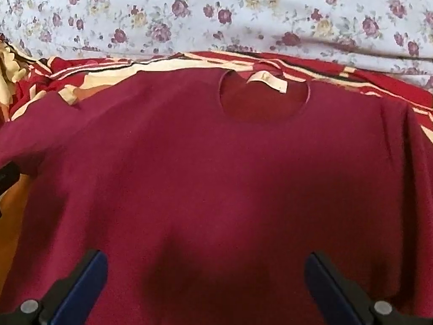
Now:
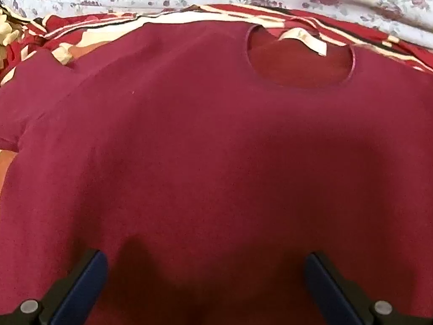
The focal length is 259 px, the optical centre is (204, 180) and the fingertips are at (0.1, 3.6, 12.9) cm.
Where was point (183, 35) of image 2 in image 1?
[169, 82]
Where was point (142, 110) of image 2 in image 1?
[137, 144]
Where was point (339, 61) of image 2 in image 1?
[297, 96]
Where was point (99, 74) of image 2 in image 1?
[102, 115]
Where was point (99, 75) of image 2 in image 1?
[102, 116]
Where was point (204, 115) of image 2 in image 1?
[184, 148]
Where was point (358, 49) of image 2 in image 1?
[315, 83]
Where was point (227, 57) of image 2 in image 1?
[204, 101]
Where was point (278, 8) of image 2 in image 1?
[249, 52]
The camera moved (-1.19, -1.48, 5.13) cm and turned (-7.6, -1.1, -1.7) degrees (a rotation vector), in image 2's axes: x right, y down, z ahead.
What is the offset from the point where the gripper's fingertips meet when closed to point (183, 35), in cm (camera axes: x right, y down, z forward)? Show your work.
In image 1: (169, 82)
Lens distortion: too large to triangulate
Depth by eye ≈ 21.4 cm
Right of the camera ≈ -1.9 cm
Down from the camera ≈ -13.5 cm
From the fingertips = (right, down, depth) − fingertips = (-1.9, -13.5, 21.4) − (0.1, 3.6, 12.9) = (-2.0, -17.1, 8.5) cm
Between the fingers? no
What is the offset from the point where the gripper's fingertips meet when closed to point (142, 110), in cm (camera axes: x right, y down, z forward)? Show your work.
In image 1: (137, 144)
Lens distortion: small
Without the rotation = (137, 144) rotated by (7.6, 1.1, 1.7) degrees = (142, 106)
Shift in y = 106 − 110 = -4 px, too small to triangulate
Depth by eye ≈ 16.0 cm
Right of the camera ≈ -4.0 cm
Down from the camera ≈ -4.5 cm
From the fingertips = (right, down, depth) − fingertips = (-4.0, -4.5, 16.0) − (0.1, 3.6, 12.9) = (-4.1, -8.1, 3.1) cm
Between the fingers? no
